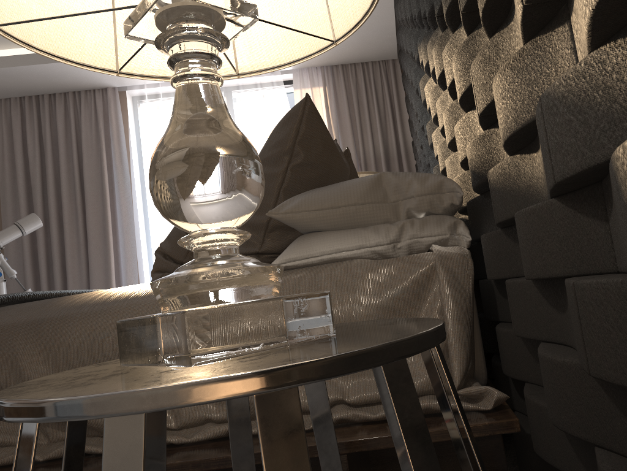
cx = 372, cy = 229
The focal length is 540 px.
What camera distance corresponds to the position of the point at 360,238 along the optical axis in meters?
1.25

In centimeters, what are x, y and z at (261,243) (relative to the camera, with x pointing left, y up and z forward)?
(33, -4, 159)

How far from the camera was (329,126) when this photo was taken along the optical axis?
470 cm

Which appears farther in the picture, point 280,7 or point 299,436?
point 280,7

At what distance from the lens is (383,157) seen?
466 cm

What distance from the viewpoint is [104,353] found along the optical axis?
1.17 m

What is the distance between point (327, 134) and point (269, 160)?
0.62 ft

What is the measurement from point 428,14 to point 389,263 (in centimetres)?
84

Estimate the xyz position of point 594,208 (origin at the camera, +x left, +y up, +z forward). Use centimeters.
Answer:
(-24, 2, 58)

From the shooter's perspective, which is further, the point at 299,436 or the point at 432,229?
the point at 432,229

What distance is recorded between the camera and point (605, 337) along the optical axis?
0.50 metres

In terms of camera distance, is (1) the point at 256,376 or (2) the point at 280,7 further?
(2) the point at 280,7

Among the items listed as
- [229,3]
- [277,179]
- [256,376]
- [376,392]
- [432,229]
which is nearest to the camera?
[256,376]

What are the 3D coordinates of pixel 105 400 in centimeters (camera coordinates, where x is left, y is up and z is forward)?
(18, -12, 37)

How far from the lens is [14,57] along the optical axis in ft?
13.2

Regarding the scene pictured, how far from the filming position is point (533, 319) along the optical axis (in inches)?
33.7

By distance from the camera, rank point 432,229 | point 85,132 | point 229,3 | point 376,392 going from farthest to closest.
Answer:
point 85,132
point 432,229
point 376,392
point 229,3

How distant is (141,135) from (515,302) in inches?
173

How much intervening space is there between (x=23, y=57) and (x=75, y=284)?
69.4 inches

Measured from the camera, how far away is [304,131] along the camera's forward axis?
157 centimetres

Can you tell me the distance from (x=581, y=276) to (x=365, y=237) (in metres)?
0.67

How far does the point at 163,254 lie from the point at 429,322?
5.06 feet

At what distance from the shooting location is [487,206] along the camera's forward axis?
1.23 m
